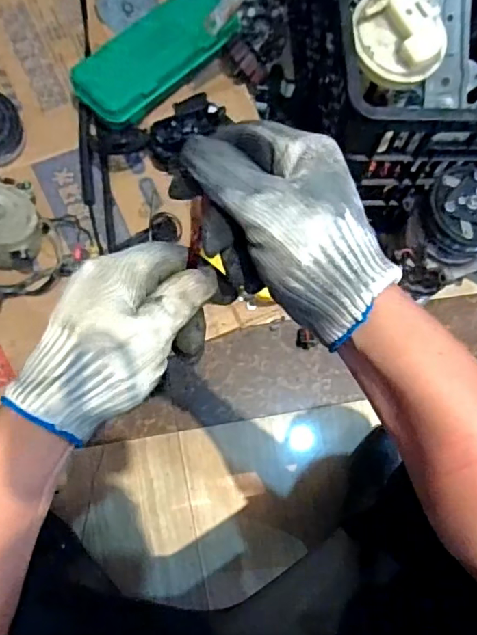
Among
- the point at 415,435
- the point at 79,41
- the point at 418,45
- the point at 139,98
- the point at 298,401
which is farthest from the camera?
the point at 79,41

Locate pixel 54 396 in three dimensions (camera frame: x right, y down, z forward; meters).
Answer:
(-0.099, 0.050, 0.287)

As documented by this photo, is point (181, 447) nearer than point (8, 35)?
Yes

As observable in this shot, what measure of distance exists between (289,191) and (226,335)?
1.828 feet

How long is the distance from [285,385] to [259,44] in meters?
0.54

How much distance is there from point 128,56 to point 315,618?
84.9 cm

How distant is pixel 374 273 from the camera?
282 millimetres

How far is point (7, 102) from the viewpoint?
0.94 m

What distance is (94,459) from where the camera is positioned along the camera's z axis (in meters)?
0.76

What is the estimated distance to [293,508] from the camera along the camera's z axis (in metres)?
0.75

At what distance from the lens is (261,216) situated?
0.28 m

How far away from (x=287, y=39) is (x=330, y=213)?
84.9 centimetres

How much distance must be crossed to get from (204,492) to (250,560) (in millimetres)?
127

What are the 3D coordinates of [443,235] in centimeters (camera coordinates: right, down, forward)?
(28.9, -9.5, 74.0)

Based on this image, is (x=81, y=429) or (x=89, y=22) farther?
(x=89, y=22)

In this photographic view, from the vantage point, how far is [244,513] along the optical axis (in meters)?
0.76

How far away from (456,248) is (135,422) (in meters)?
0.53

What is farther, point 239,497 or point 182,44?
point 182,44

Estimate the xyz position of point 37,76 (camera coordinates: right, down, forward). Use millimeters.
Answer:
(-312, -351, 985)

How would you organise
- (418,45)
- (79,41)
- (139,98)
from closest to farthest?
(418,45), (139,98), (79,41)

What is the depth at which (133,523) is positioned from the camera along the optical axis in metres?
0.73

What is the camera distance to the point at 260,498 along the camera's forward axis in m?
0.76

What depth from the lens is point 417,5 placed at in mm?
718
